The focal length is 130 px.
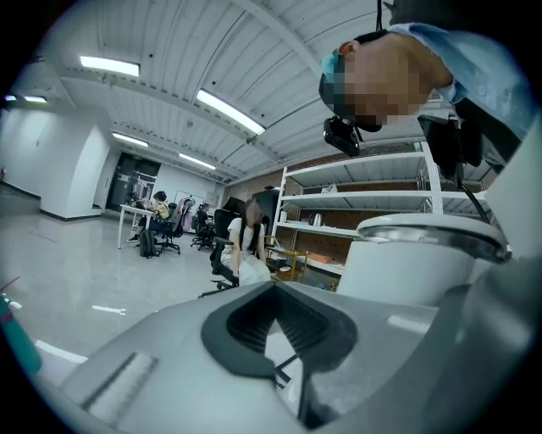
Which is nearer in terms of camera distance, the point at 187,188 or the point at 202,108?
the point at 202,108

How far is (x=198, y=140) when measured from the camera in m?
2.807

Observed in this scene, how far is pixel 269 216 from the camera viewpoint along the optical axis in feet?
8.287

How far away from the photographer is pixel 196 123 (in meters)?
2.170

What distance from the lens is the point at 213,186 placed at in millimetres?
4857

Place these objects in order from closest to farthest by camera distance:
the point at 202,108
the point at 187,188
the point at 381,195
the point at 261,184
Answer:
1. the point at 381,195
2. the point at 202,108
3. the point at 261,184
4. the point at 187,188

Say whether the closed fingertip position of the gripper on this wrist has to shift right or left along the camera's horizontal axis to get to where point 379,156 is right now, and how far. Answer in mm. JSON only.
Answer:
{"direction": "right", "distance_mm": 1110}

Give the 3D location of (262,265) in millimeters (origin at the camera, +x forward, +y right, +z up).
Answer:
(1176, -97, -449)

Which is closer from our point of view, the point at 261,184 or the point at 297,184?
the point at 297,184

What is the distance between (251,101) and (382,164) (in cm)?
209.0

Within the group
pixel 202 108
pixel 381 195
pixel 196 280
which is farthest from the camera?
pixel 202 108

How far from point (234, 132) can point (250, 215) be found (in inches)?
83.51

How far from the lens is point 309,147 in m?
2.545

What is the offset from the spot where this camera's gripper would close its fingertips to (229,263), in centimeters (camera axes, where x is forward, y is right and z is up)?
(96.9, -39.4, -34.5)

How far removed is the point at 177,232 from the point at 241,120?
2.331 meters

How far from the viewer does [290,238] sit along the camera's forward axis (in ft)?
8.011

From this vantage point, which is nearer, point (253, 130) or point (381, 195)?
point (381, 195)

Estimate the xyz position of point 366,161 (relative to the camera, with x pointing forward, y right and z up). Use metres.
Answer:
(1.148, 1.016, 0.626)

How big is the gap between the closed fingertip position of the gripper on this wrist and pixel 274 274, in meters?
2.012

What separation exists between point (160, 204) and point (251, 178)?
8.889 feet

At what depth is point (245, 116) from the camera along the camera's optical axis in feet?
5.163

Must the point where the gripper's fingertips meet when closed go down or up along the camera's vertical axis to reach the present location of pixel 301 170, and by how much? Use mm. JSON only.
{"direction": "up", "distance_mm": 770}

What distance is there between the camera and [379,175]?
133.7cm

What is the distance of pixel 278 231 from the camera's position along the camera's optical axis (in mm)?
2709

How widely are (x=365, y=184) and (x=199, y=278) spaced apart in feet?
8.978

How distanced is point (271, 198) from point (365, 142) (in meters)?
1.925

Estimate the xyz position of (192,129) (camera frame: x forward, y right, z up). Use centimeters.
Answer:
(235.9, -189.5, 211.2)
